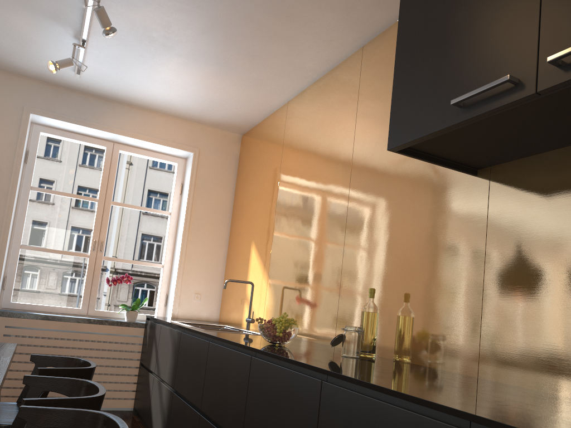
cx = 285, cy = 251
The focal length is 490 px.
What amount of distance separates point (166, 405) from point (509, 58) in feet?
9.71

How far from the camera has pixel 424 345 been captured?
225cm

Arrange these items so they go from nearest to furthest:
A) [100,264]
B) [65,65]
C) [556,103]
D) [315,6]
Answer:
[556,103] < [315,6] < [65,65] < [100,264]

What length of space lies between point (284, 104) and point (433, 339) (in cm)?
264

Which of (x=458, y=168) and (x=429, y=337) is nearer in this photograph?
(x=458, y=168)

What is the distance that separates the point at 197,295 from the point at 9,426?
2.52m

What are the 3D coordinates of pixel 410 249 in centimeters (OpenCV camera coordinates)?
(62, -1, 244)

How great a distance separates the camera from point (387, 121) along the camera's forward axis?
278 cm

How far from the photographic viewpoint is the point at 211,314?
480 centimetres

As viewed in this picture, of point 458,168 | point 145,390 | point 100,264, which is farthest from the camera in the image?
point 100,264

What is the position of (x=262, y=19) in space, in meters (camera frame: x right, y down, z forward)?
(-0.14, -1.40, 2.97)

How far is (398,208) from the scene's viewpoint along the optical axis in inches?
101

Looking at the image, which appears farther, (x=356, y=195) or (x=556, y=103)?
(x=356, y=195)

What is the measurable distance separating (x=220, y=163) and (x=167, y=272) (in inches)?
47.8

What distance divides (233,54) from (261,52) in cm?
21

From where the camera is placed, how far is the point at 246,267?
14.4ft

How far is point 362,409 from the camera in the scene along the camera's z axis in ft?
4.77

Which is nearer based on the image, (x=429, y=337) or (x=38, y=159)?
(x=429, y=337)

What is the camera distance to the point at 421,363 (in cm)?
226

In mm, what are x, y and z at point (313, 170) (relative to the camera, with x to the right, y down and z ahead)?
(196, -576, 3510)

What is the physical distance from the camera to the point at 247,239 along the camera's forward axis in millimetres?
4459

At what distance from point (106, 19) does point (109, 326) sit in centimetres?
260

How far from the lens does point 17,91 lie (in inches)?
164
